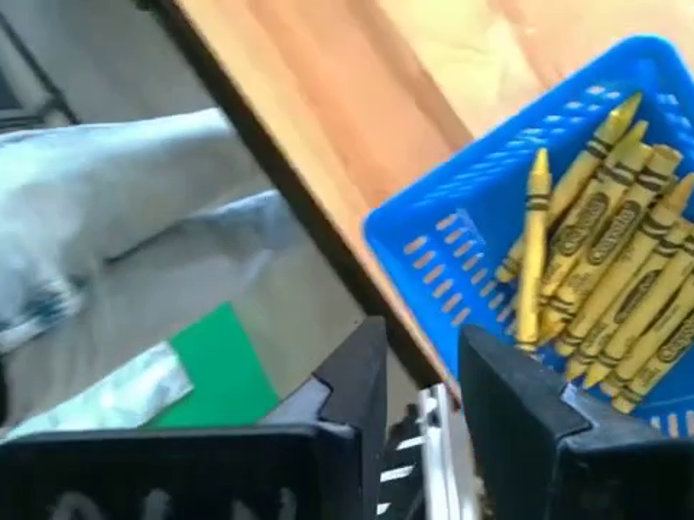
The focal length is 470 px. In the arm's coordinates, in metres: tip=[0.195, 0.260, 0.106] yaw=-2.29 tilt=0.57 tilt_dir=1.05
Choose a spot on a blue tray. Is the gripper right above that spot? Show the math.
Blue tray: at (424, 231)
Spot straight below the gripper: (555, 208)
Gap right in the image ≈ -0.045 m
Gap up in the image ≈ -0.011 m
Image right, in the arm's axes = (cos(yaw), sin(yaw)) = (cos(-2.29), sin(-2.29)) = (-0.659, -0.752)
Image up, in the arm's axes = (-sin(yaw), cos(yaw)) = (0.752, -0.659)
Move = gap right × image right + gap up × image up = -0.045 × (-0.659, -0.752) + (-0.011) × (0.752, -0.659) = (0.021, 0.041) m
Target = tip + move = (0.195, 0.260) + (0.021, 0.041) = (0.216, 0.301) m
Distance to move = √(0.021² + 0.041²) = 0.046 m
Lined up (within 0.02 m)? 0.046 ≥ 0.02, so no
